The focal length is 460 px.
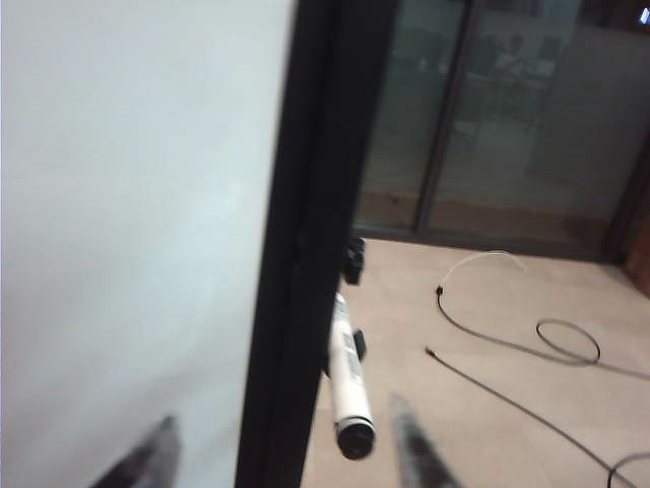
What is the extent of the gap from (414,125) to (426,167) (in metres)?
0.210

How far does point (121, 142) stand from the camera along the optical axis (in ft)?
0.604

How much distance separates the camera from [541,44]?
2016 mm

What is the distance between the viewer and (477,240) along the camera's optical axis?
2416 millimetres

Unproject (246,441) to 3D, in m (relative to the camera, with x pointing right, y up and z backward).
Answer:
(-0.046, -0.109, -0.254)

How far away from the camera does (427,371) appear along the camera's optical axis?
5.034ft

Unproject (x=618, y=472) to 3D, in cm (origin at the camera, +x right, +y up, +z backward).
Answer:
(79.9, -63.9, -128.1)

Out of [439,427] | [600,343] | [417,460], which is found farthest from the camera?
[600,343]

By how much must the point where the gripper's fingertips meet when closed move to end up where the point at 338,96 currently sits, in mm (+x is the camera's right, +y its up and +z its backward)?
(12, 90, -71)

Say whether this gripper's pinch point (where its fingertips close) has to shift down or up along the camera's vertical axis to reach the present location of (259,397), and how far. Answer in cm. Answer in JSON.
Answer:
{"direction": "down", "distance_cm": 4.3}

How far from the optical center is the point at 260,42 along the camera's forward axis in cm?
17.2

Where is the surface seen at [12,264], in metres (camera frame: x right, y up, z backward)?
(-0.139, -0.010, -0.203)

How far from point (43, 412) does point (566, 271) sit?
2.640 m

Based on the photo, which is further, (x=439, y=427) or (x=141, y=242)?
(x=439, y=427)

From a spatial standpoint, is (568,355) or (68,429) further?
(568,355)

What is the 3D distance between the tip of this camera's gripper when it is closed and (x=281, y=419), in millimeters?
150

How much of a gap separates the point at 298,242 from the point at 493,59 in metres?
2.129

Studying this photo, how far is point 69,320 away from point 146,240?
2.27 inches

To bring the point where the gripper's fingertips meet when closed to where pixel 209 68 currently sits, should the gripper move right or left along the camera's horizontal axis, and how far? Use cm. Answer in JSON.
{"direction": "left", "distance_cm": 3.7}

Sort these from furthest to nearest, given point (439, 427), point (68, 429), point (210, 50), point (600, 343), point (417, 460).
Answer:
point (600, 343) → point (439, 427) → point (68, 429) → point (210, 50) → point (417, 460)

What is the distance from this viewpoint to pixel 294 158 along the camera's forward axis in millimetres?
185

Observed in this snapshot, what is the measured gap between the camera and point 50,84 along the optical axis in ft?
0.568

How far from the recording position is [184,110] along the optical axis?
18.0 cm

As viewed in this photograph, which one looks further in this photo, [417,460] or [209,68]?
[209,68]

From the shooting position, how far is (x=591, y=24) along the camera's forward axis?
1994 millimetres

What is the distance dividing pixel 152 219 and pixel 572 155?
243.9 centimetres

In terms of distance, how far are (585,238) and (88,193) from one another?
2.699 m
